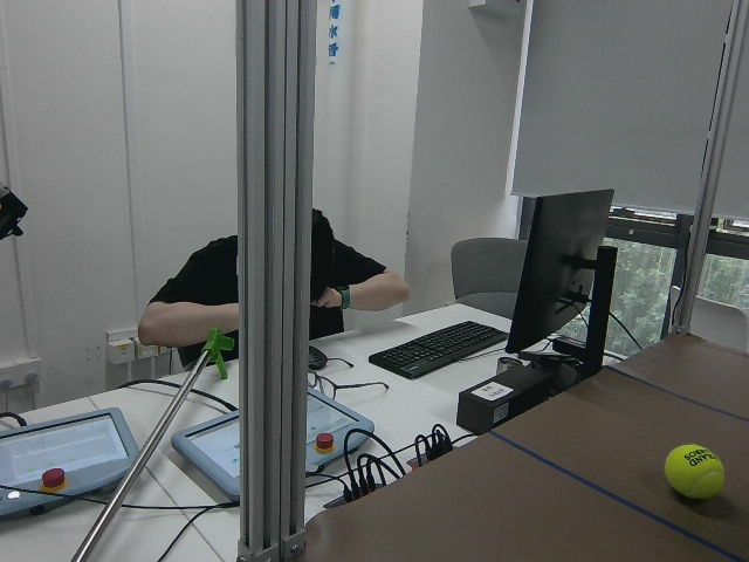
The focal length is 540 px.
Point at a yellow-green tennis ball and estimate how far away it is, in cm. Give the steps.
Pixel: (695, 473)
Edge pixels: (694, 444), (694, 498)
Apparent span = 498 - 444 = 54 px
Actual span ≈ 6.7 cm
Distance = focal length × actual span / apparent span = 540 × 6.7 / 54 = 67.0 cm
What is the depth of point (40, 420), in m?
0.985
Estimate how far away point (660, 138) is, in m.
2.495
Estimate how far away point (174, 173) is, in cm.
223.3
